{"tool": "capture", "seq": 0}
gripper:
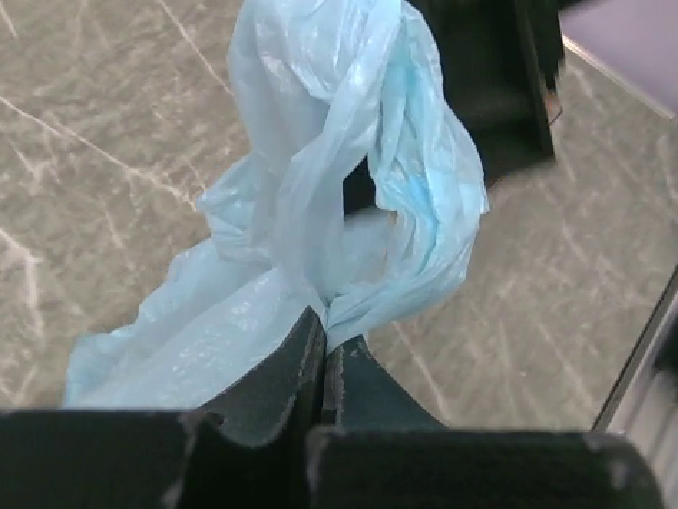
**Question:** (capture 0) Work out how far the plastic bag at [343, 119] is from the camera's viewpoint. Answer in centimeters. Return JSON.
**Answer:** {"result_cm": 10.6}

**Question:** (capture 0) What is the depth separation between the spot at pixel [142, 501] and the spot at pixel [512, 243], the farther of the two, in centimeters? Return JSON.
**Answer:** {"result_cm": 52.0}

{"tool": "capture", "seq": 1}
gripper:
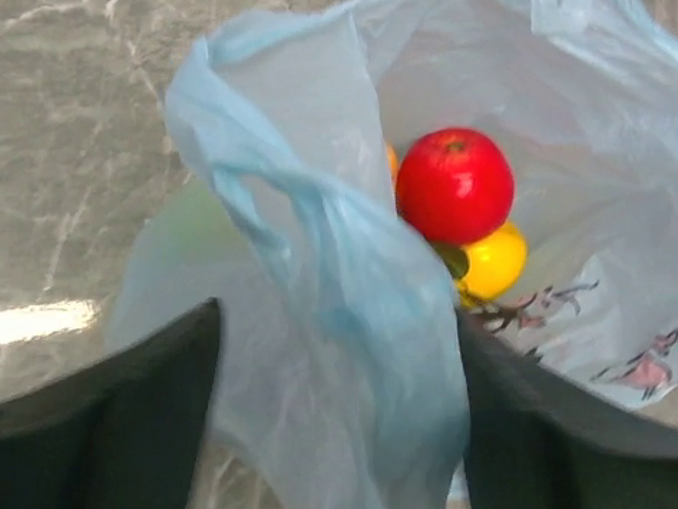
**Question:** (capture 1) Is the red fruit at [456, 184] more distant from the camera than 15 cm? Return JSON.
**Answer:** {"result": true}

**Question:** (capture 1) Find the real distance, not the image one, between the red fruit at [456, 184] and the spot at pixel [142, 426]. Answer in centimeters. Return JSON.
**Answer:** {"result_cm": 28.7}

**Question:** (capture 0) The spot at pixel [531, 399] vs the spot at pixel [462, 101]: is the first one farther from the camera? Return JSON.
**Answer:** {"result": true}

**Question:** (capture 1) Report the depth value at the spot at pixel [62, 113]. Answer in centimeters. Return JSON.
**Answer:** {"result_cm": 37.0}

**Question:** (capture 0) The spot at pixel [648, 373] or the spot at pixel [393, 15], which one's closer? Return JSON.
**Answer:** {"result": "spot at pixel [393, 15]"}

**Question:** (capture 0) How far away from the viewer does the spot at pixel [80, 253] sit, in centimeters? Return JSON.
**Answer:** {"result_cm": 46.2}

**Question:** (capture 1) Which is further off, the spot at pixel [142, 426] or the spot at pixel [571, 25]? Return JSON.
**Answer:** {"result": "spot at pixel [571, 25]"}

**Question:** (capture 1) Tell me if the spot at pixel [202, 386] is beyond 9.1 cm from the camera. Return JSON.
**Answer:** {"result": true}

